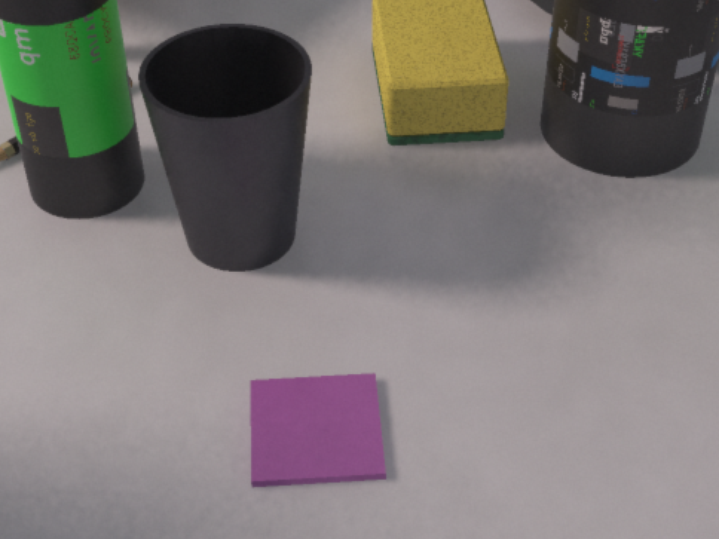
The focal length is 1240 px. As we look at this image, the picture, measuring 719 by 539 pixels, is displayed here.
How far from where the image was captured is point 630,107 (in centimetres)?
62.6

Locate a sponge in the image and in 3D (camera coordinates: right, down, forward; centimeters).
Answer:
[437,66], at (4.2, -10.9, 66.3)

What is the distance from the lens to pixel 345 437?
1.727 feet

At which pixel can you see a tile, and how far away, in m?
(315,431), 0.529 m

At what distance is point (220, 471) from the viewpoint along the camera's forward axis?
20.43 inches

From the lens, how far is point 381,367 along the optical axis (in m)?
0.560

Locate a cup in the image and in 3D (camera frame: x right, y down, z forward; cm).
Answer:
(232,156), at (-5.6, -5.0, 54.6)

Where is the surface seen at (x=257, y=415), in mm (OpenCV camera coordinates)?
(-44, 63, 536)

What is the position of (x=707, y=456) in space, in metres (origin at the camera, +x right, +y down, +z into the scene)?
(0.146, 0.079, 0.523)

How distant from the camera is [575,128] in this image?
650mm

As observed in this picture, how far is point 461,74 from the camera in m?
0.657

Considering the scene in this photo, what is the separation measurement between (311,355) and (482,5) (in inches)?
10.00

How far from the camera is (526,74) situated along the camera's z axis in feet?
2.384

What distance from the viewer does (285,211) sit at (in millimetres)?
591
